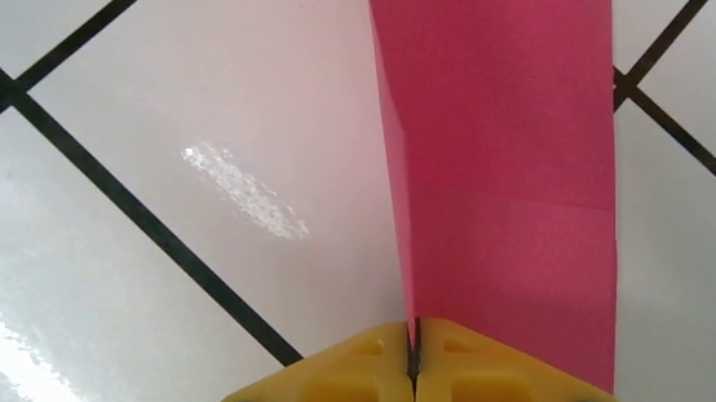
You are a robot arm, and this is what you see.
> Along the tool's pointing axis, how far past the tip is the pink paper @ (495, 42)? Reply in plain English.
Counting only the direction the gripper points, the pink paper @ (495, 42) is ahead of the jaw tips by 5 centimetres.
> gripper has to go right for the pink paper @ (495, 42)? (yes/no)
Yes
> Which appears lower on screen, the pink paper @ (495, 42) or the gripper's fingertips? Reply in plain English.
The gripper's fingertips are lower in the photo.
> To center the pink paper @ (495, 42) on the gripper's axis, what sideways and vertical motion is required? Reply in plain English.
To line the gripper up with the pink paper @ (495, 42) in its own frame, it should move 2 centimetres to the right and 4 centimetres up.
